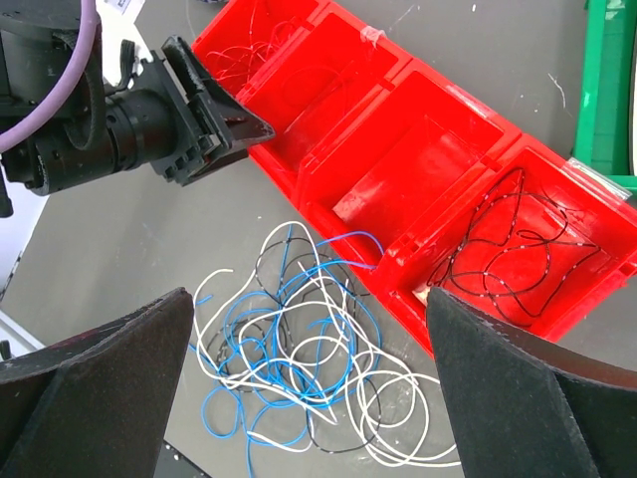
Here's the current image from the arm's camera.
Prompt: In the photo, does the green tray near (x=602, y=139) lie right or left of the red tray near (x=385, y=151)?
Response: right

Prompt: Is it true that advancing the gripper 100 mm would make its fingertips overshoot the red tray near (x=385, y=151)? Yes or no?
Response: no

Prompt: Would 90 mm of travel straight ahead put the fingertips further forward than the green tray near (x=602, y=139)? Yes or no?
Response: no

